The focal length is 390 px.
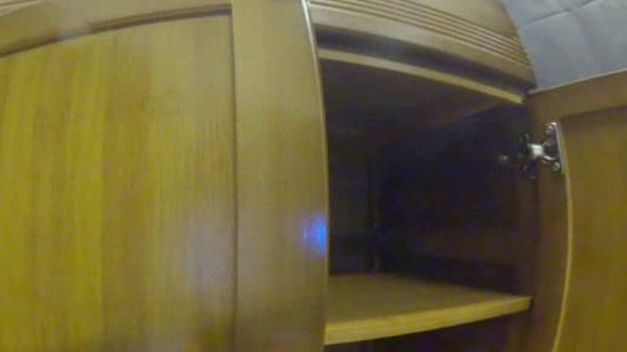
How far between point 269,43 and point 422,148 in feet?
1.457

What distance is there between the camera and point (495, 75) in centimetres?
34.7

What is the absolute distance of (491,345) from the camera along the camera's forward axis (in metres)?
0.386

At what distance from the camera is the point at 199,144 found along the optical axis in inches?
6.34

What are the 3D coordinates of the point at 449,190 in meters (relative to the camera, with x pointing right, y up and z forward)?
(0.191, -0.016, 0.513)

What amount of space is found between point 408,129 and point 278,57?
1.305ft

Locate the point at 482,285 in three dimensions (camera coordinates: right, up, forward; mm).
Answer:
(218, -137, 430)

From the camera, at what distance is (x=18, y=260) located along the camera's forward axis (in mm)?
138

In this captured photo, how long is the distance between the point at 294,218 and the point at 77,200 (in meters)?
0.098

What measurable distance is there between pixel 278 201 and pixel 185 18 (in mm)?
112

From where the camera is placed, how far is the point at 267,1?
17.7 centimetres

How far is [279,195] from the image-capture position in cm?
16.0

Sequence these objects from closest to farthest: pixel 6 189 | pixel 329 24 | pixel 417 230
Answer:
pixel 6 189 → pixel 329 24 → pixel 417 230

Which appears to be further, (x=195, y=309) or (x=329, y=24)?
(x=329, y=24)

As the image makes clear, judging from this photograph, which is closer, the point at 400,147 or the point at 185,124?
the point at 185,124

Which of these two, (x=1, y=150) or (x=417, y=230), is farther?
(x=417, y=230)

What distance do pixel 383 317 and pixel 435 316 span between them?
0.047m

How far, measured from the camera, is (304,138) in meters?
0.166

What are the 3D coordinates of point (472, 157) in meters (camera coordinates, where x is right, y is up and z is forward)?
(0.209, 0.033, 0.473)

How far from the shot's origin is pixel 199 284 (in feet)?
0.494

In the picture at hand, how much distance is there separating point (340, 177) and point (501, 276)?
0.328 meters

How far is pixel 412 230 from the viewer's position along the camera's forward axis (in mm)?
586

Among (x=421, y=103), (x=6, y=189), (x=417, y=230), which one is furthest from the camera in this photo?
(x=417, y=230)
